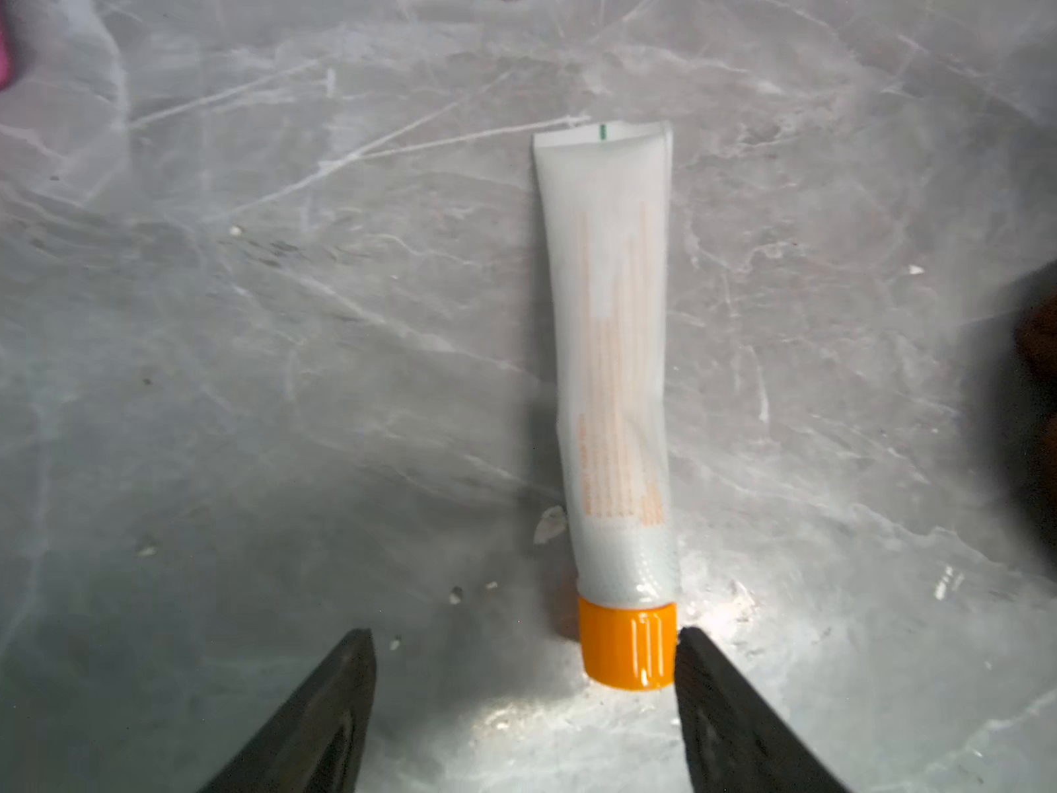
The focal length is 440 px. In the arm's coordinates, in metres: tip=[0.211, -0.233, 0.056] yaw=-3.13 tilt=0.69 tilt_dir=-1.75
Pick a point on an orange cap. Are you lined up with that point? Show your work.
Orange cap: at (627, 640)
Where the gripper would land if lowered straight down: (514, 599)
Gap right in the image: about 0.028 m
Gap up in the image: about -0.006 m
Image right, in the arm's axes = (cos(yaw), sin(yaw)) = (cos(-3.13), sin(-3.13)) = (-1.000, -0.012)
Image up, in the arm's axes = (-sin(yaw), cos(yaw)) = (0.012, -1.000)
Move = gap right * image right + gap up * image up = 0.028 * (-1.000, -0.012) + (-0.006) * (0.012, -1.000) = (-0.028, 0.006) m
Target = tip + move = (0.211, -0.233) + (-0.028, 0.006) = (0.183, -0.227) m
Distance to move = sqrt((-0.028)^2 + 0.006^2) = 0.029 m
Lined up (within 0.02 m)? 0.029 >= 0.02, so no
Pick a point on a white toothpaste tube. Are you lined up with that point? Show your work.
White toothpaste tube: at (596, 221)
Where the gripper would land if lowered straight down: (514, 599)
Gap right in the image: about 0.025 m
Gap up in the image: about 0.116 m
Image right, in the arm's axes = (cos(yaw), sin(yaw)) = (cos(-3.13), sin(-3.13)) = (-1.000, -0.012)
Image up, in the arm's axes = (-sin(yaw), cos(yaw)) = (0.012, -1.000)
Move = gap right * image right + gap up * image up = 0.025 * (-1.000, -0.012) + 0.116 * (0.012, -1.000) = (-0.024, -0.116) m
Target = tip + move = (0.211, -0.233) + (-0.024, -0.116) = (0.187, -0.349) m
Distance to move = sqrt((-0.024)^2 + (-0.116)^2) = 0.118 m
Lined up (within 0.02 m)? 0.118 >= 0.02, so no
